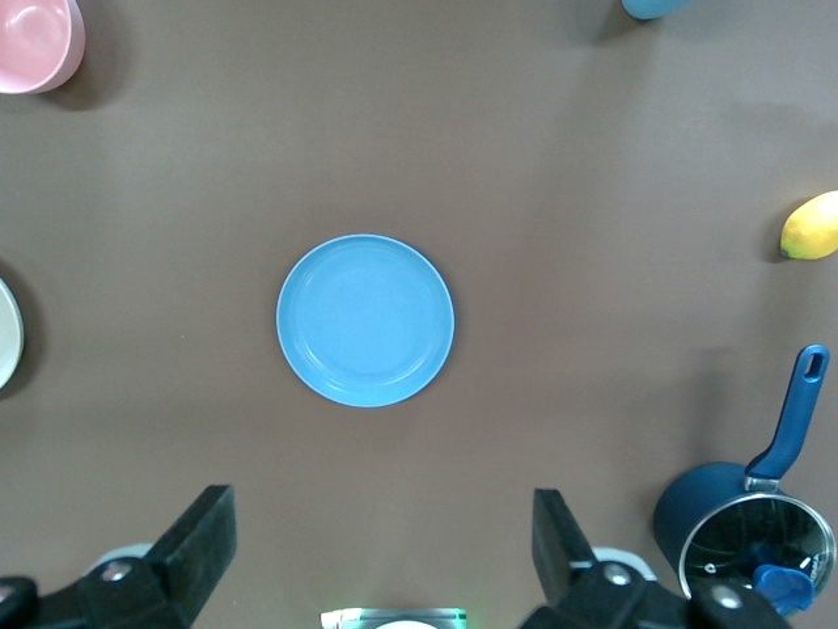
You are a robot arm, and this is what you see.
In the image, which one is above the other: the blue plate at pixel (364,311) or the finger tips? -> The blue plate at pixel (364,311)
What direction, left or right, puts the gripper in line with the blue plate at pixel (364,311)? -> Left
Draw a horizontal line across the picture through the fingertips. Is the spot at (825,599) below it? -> Yes
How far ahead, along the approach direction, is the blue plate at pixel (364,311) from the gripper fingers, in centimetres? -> 42.5 centimetres
